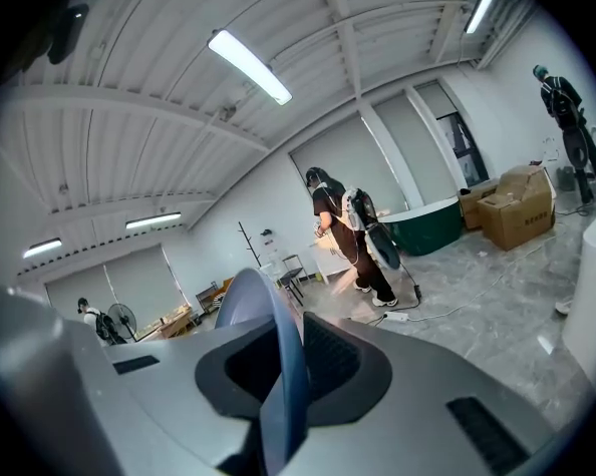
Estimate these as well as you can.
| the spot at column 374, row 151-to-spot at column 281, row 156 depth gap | 0.58 m |
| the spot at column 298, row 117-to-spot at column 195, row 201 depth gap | 0.68 m |
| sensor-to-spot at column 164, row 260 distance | 3.64 m |
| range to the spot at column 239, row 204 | 3.50 m |
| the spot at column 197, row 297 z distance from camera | 3.86 m |
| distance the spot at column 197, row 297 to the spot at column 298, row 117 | 5.18 m |
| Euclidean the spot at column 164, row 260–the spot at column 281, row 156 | 4.37 m |
